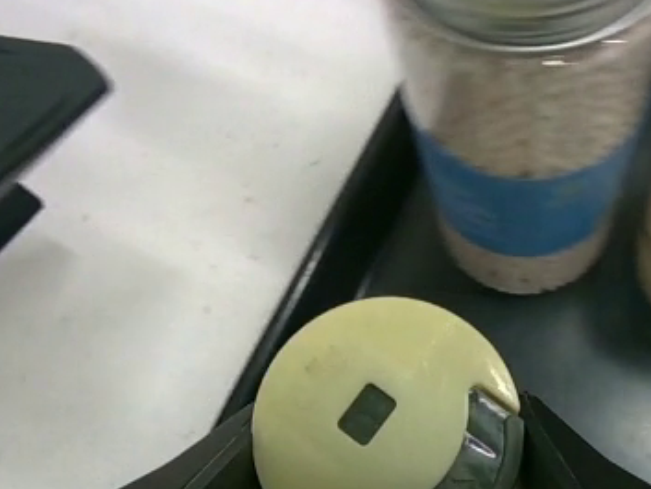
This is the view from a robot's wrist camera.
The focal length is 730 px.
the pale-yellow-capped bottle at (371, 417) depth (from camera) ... 113 mm
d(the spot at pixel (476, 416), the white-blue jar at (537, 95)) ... 61 mm
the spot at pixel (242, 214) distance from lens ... 284 mm
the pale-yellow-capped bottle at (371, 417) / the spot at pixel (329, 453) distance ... 9 mm
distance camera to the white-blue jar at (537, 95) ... 134 mm
